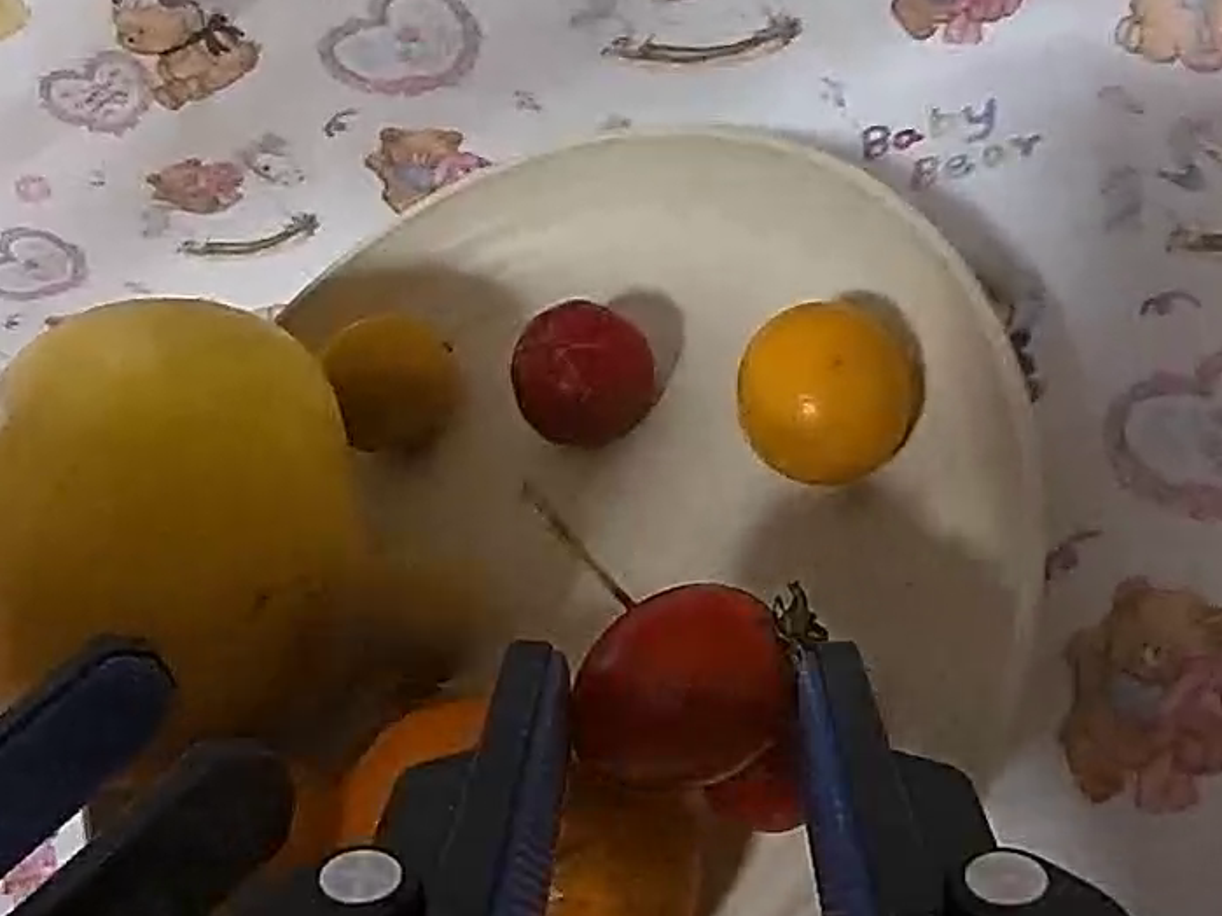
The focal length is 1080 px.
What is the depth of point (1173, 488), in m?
0.150
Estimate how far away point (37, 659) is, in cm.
14.3
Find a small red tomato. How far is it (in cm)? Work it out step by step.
Position in the image: (579, 364)
Edges: (511, 374), (656, 374)
Size in pixels = 656 − 511 = 145 px
Real size ≈ 2.7 cm
Depth = focal length × real size / size in pixels = 1080 × 2.7 / 145 = 20.1 cm
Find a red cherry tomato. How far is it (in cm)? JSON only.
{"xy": [764, 799], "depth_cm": 13.0}
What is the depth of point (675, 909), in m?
0.128
